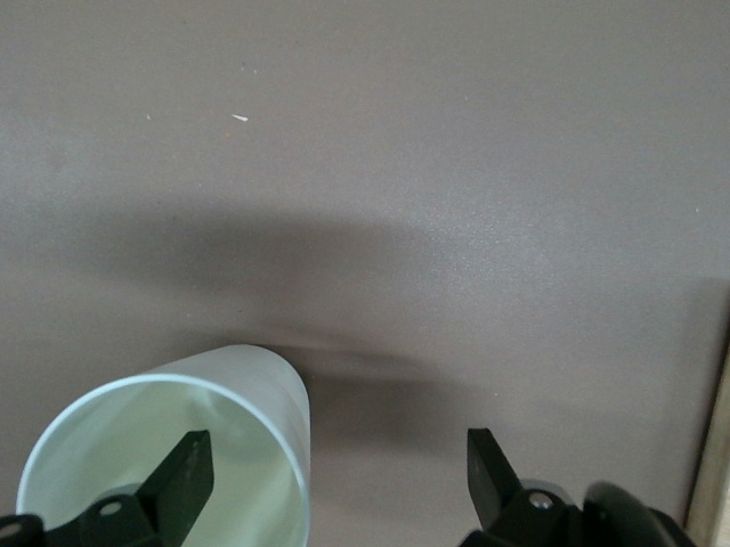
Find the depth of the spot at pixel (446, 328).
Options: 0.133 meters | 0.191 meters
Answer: 0.191 meters
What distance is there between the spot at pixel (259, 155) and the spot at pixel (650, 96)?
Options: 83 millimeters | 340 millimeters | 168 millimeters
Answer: 168 millimeters
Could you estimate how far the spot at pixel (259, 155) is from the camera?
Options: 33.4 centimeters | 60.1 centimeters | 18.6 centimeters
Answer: 18.6 centimeters
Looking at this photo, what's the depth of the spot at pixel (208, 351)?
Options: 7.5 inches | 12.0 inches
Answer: 7.5 inches
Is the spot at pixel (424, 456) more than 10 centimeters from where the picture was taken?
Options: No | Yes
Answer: Yes
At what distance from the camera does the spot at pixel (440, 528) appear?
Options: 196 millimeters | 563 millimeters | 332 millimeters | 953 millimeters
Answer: 196 millimeters
